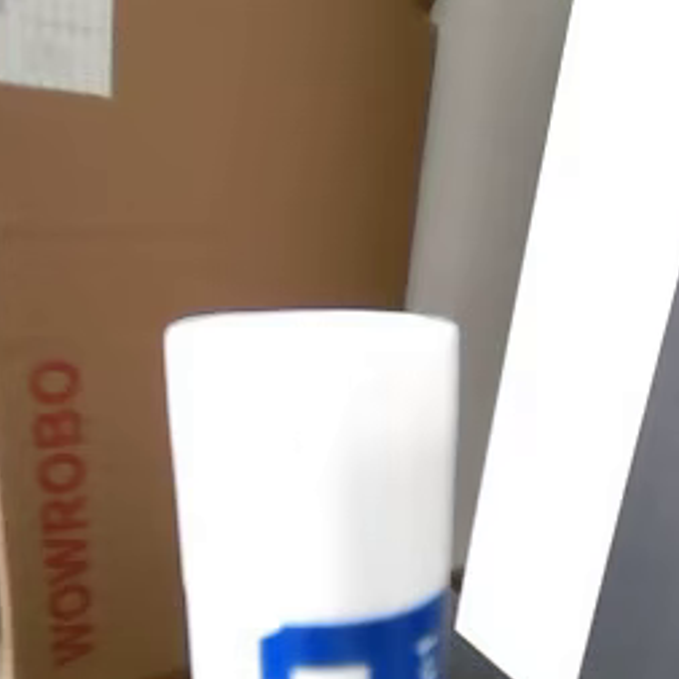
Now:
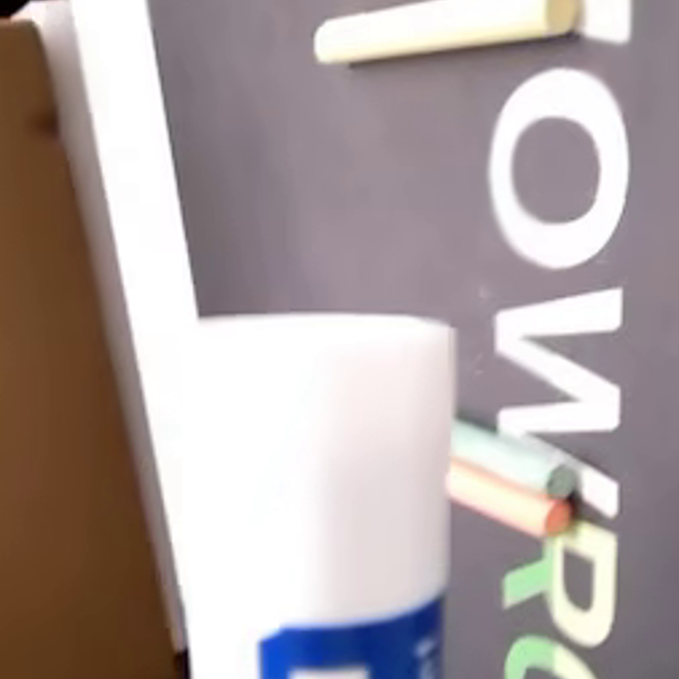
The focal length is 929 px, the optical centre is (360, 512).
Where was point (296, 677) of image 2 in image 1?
moved
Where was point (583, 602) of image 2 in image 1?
out of view
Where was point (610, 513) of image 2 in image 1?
out of view
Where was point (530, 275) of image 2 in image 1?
out of view
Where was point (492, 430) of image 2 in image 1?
out of view
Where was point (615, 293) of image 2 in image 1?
out of view
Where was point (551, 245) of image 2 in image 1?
out of view
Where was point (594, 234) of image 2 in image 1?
out of view
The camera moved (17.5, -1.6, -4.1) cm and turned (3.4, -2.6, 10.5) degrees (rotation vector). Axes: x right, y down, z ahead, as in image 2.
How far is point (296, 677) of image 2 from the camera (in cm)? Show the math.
In image 1: it moved, so can't triangulate
Depth: about 6.8 cm
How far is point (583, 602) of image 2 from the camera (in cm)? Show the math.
In image 1: out of view, so can't triangulate
Depth: about 22.7 cm
